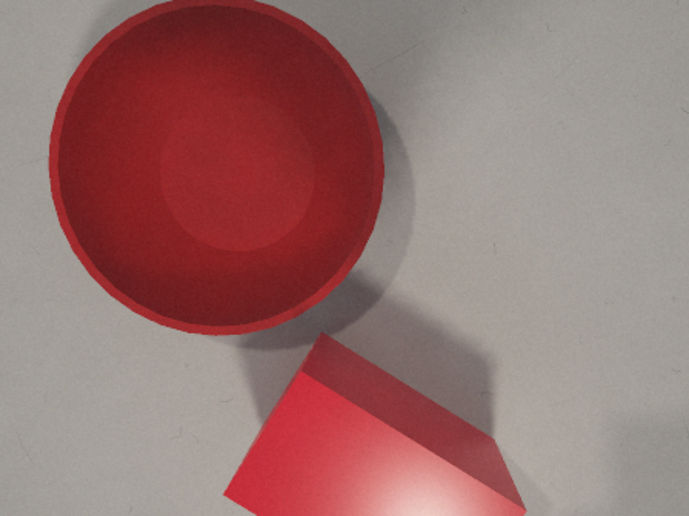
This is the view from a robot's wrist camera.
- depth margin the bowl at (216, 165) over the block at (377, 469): 5.6 cm
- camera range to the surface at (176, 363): 26.8 cm
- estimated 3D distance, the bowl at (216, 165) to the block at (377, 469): 12.1 cm
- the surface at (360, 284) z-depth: 26.1 cm
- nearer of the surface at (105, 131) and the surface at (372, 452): the surface at (372, 452)
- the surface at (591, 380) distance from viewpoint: 25.9 cm
